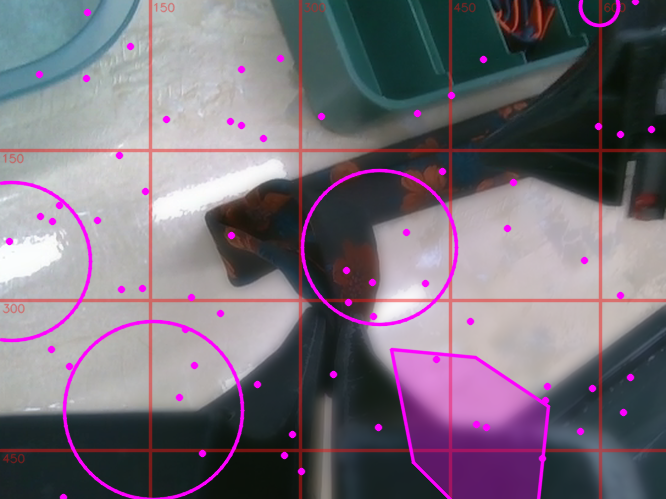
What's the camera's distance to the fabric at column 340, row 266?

Maybe 146 millimeters.

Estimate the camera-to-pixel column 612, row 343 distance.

Looks like 401 millimeters.

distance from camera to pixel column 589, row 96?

Roughly 192 millimeters.

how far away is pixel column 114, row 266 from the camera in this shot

It's roughly 276 millimeters from the lens.

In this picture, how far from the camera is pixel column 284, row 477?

Roughly 53 millimeters.

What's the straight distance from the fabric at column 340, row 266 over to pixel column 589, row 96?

135 millimeters

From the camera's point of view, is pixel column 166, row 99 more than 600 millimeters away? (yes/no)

no

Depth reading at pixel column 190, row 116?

Roughly 295 millimeters from the viewpoint.

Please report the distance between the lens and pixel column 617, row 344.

Maybe 402 millimeters.

